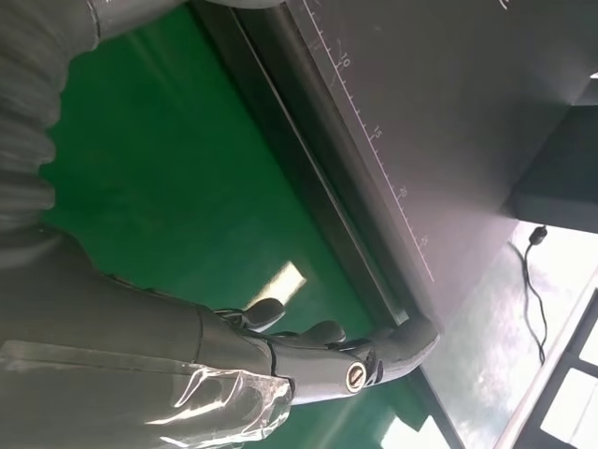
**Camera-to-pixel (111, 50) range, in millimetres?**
225

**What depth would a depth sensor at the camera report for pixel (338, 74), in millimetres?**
206

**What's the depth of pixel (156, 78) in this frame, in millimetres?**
239

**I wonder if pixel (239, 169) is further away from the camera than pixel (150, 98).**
Yes

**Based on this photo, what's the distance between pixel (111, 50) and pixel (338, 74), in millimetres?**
120

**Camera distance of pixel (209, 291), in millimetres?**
282

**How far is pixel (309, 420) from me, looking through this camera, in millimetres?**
350

